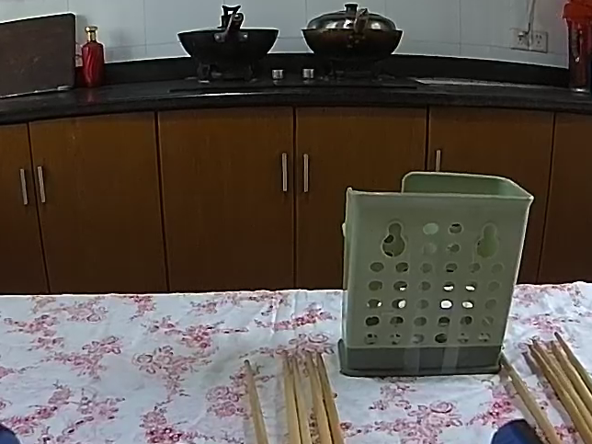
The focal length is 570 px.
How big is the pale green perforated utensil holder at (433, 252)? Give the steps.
Actual size ≈ 15.6 cm
Edge pixels: (431, 374), (440, 173)
Size in pixels = √((440 − 431)² + (374 − 173)²) = 201 px
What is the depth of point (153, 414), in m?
0.38
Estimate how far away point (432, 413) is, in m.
0.37
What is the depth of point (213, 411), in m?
0.38
